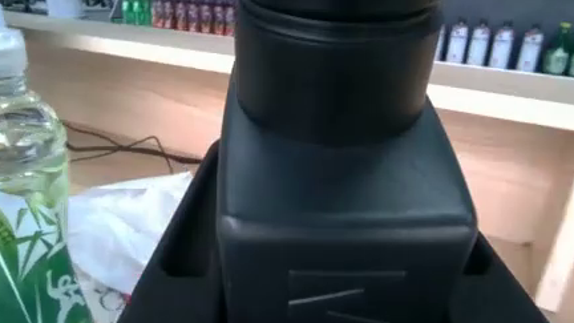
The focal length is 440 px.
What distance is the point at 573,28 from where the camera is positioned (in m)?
1.563

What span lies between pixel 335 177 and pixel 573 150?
36.2cm

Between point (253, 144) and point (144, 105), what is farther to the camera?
point (144, 105)

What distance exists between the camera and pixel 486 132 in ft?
1.258

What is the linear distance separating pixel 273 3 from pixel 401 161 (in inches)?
1.22

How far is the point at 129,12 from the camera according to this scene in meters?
1.991

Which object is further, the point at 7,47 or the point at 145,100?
the point at 145,100

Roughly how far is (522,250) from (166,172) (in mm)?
396

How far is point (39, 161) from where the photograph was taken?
0.209 meters

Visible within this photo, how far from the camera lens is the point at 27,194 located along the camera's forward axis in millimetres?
209

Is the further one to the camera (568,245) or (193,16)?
(193,16)

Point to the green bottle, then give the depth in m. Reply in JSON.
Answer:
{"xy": [1, 202], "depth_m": 0.202}

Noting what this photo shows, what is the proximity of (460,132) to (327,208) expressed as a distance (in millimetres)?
368

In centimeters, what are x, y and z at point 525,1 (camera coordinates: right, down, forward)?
(87.8, -58.9, 161.2)

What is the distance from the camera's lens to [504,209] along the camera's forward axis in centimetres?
40.2

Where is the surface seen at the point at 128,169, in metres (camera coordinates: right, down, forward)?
(-0.200, 0.010, 0.537)

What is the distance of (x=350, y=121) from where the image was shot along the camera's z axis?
6.8cm

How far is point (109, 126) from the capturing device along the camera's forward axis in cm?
65.5
